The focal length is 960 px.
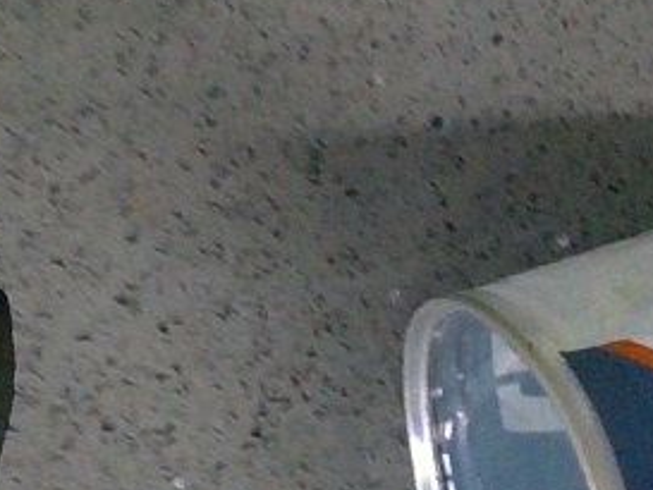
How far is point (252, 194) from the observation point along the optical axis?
19.7 cm

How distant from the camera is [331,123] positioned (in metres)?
0.203

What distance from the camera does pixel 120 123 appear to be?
0.190 m

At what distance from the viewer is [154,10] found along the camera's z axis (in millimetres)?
192

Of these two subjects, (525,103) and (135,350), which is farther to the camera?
(525,103)

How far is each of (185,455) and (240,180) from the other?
0.181ft

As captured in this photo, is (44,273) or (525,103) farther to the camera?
(525,103)

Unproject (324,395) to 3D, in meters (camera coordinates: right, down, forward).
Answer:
(-0.001, 0.030, 0.200)

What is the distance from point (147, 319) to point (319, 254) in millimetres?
38

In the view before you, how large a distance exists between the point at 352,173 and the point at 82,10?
6.5 centimetres

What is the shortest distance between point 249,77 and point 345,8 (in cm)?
2.7

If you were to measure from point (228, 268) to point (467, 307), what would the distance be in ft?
0.174

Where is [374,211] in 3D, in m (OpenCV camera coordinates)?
(0.010, -0.007, 0.205)

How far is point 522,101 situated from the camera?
0.713 feet

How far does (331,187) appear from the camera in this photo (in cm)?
20.2

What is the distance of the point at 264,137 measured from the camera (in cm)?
19.8

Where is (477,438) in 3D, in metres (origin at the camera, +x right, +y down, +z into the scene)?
(0.030, 0.039, 0.200)

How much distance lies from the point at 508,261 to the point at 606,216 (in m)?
0.028

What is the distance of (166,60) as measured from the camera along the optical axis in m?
0.193

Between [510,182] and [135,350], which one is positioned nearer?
[135,350]

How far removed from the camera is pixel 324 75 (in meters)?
0.203
